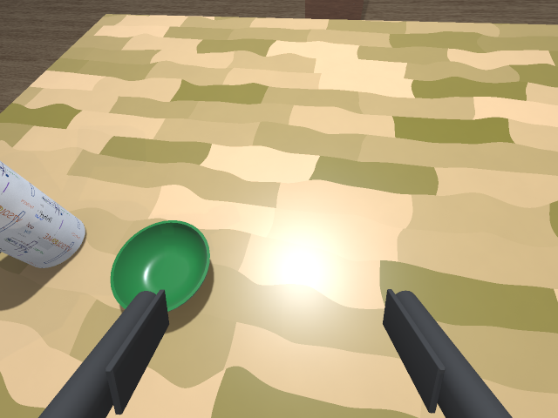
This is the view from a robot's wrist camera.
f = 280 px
Question: The bowl seen at (161, 263) and the can seen at (35, 224): distance (centimeters)?
Answer: 12.1 cm.

Question: Tell me how far into the scene the can seen at (35, 224) sits, measured from the camera. (in centimeters)
Answer: 27.0 cm.

Question: Which of pixel (286, 412) and the bowl seen at (161, 263) is the camera farther from?
Answer: The bowl seen at (161, 263).

Question: What is the true 3D distance from pixel (273, 200) to pixel (286, 412) (centimeters)?
Answer: 21.0 cm.

Question: So how far away from us is pixel (473, 149) in this picture (centimeters)?
Answer: 36.4 cm.

